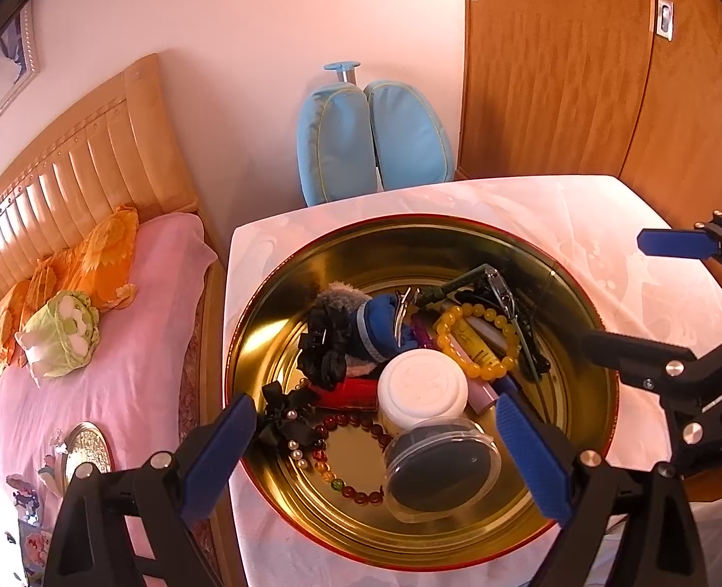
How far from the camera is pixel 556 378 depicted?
228mm

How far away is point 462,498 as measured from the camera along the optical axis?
15.9 cm

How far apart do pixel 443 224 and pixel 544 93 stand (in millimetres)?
752

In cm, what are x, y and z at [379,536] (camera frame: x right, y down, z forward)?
(1.1, 16.9, 16.8)

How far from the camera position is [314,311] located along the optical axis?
251 millimetres

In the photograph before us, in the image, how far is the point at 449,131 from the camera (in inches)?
44.66

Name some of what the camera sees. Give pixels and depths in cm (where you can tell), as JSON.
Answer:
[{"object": "dark red bead bracelet", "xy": [345, 420]}, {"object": "yellow bead bracelet", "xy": [478, 341]}, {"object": "round gold tin", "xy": [521, 518], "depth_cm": 15.3}, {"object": "bed", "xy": [99, 343]}, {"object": "white jar", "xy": [422, 389], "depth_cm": 18.3}, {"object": "clear tub", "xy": [440, 467]}]

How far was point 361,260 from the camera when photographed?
0.288 metres

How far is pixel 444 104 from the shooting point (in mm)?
1037

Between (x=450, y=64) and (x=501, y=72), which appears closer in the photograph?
(x=501, y=72)

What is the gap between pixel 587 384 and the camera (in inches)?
7.28

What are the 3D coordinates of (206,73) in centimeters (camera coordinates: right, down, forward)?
(-51.6, -73.3, 73.9)

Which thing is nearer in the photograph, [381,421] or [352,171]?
[381,421]

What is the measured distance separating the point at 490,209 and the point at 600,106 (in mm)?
493

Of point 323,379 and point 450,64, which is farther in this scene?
point 450,64

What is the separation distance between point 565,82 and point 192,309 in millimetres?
1187

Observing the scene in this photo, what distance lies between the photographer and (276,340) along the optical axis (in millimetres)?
246

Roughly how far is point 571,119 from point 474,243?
674mm
